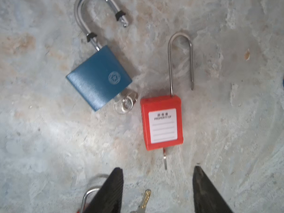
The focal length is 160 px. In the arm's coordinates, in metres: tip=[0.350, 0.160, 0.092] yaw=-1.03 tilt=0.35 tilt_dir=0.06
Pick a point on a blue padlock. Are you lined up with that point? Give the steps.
Blue padlock: pixel (99, 79)
Going straight down, the gripper lands at: (140, 127)
Offset right in the picture: about -0.037 m
Offset up in the picture: about 0.049 m
Picture right, in the arm's axes = (cos(yaw), sin(yaw)) = (cos(-1.03), sin(-1.03)) = (0.515, -0.857)
Picture up, in the arm's axes = (-sin(yaw), cos(yaw)) = (0.857, 0.515)
Move = offset right * picture right + offset up * picture up = -0.037 * (0.515, -0.857) + 0.049 * (0.857, 0.515) = (0.023, 0.057) m
Goal = tip + move = (0.350, 0.160) + (0.023, 0.057) = (0.373, 0.217) m
Length of the move = sqrt(0.023^2 + 0.057^2) = 0.061 m
Lined up (within 0.02 m)? 0.061 >= 0.02, so no
